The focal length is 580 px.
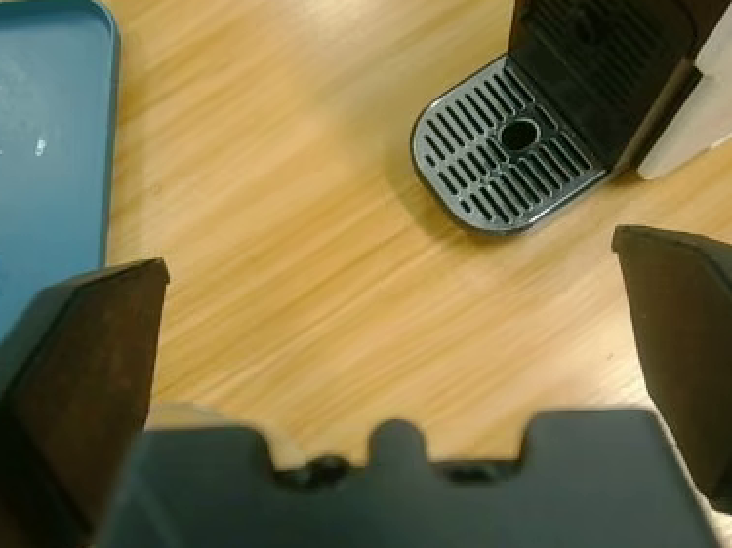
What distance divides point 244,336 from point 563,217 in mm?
179

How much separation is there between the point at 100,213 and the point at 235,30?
0.449ft

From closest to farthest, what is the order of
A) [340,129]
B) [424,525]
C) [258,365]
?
[424,525], [258,365], [340,129]

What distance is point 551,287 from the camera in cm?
29.4

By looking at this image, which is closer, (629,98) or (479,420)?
(629,98)

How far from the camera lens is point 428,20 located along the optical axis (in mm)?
347

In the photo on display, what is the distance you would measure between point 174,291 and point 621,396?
0.778ft

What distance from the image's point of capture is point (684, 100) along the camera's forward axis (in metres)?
0.228

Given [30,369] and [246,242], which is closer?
[30,369]

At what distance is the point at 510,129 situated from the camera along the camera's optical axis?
0.294 m

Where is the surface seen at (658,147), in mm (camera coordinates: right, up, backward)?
(134, 58, -263)

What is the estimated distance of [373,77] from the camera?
34.1 centimetres

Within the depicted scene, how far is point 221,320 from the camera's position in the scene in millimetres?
310

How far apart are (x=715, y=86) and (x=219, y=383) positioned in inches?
10.16

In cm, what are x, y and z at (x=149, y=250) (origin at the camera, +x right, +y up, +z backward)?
(-11.9, 1.3, -32.6)

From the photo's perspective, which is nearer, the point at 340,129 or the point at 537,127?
the point at 537,127

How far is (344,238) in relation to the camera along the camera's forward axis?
31.5cm

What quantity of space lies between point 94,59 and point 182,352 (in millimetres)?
191

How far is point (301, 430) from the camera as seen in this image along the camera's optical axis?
28.9 centimetres

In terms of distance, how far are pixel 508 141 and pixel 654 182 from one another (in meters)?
0.084

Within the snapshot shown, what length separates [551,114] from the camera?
292 millimetres

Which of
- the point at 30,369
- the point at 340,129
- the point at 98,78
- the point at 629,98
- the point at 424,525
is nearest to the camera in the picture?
the point at 424,525

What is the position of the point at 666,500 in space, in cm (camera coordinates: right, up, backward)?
(2.6, -1.9, -4.7)
